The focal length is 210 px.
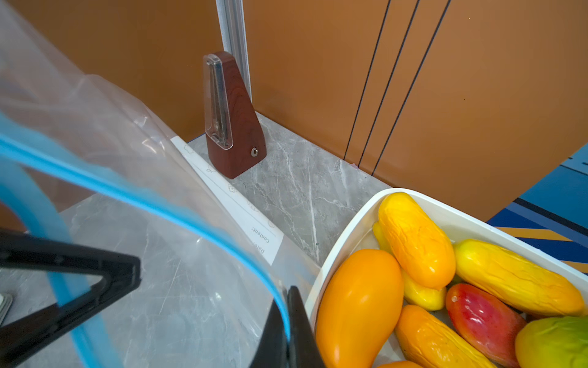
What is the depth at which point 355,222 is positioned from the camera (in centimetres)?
27.3

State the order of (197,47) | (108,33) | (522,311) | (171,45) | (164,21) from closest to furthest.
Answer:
1. (522,311)
2. (108,33)
3. (164,21)
4. (171,45)
5. (197,47)

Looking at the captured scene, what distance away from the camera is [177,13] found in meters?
0.408

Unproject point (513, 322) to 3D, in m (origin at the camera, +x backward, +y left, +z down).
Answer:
(-0.212, -0.233, 0.137)

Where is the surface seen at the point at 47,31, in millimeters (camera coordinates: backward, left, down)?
(-298, 349, -200)

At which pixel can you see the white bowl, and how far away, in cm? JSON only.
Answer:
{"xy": [443, 208], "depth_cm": 29.3}

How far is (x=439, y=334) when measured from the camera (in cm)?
22.1

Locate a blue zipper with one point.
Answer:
[190,223]

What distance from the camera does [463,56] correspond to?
0.897 feet

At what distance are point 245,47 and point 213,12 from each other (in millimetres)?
92

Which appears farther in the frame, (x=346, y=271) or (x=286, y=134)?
(x=286, y=134)

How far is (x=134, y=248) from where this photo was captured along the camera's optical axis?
0.326m

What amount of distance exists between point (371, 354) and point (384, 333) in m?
0.024

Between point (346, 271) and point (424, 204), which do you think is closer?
point (346, 271)

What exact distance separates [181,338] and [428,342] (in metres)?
0.284

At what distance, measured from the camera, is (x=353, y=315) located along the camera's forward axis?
0.221m

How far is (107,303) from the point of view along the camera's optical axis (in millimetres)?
97

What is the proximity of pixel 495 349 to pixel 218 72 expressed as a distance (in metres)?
0.460

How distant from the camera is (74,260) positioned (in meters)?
0.089

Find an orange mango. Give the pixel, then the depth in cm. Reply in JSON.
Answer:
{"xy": [359, 302], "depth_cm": 22.7}
